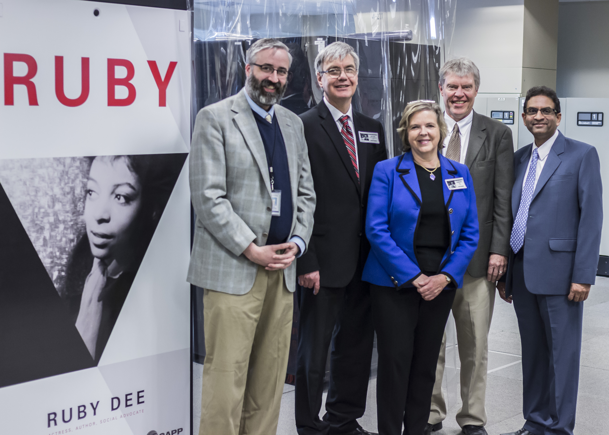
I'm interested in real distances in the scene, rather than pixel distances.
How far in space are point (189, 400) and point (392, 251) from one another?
1.00m

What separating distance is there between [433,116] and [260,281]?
3.17 feet

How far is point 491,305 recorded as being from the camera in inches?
116

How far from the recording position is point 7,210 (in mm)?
1998

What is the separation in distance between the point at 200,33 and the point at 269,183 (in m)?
0.94

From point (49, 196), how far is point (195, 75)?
760 mm

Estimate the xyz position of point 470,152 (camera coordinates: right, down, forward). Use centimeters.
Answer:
(75, -29, 283)

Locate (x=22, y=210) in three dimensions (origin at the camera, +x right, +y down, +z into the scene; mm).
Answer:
(-909, -23, 2023)

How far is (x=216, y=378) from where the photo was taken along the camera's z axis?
2229 millimetres

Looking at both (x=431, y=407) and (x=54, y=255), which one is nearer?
(x=54, y=255)

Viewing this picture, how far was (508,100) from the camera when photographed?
7.15 m

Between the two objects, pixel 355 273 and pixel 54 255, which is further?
pixel 355 273

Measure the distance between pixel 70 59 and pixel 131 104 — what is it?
0.25 m

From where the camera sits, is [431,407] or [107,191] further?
[431,407]

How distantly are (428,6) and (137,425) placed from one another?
8.01 ft

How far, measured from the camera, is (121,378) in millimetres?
2309

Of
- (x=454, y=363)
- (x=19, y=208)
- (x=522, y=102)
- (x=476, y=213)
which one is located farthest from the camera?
(x=522, y=102)

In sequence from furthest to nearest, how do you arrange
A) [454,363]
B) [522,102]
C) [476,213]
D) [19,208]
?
[522,102] > [454,363] > [476,213] > [19,208]

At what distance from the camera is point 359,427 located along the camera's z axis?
2.85m

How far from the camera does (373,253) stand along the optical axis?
2.55 m

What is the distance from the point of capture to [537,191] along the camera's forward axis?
2.69 m

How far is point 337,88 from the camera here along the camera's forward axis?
2578 millimetres

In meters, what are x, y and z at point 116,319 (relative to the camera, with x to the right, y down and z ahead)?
(-0.68, 0.37, 2.27)
